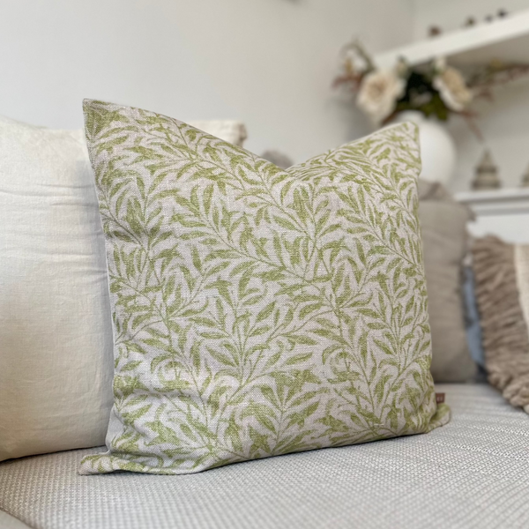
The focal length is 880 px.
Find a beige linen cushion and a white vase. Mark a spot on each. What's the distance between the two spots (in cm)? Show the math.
Beige linen cushion: at (445, 280), depth ~ 167.2 cm
White vase: at (432, 146), depth ~ 208.1 cm
Difference across the image ~ 31.5 cm
Depth difference = 208.1 - 167.2 = 40.9 cm
Distance = sqrt(difference across the image**2 + depth difference**2) = sqrt(31.5**2 + 40.9**2) = 51.6 cm
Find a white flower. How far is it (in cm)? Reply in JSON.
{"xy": [380, 94], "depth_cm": 207.6}
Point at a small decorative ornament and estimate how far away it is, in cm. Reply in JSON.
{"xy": [486, 174], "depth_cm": 222.2}
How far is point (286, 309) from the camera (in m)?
1.276
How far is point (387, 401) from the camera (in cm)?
130.6
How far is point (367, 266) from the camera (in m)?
1.317
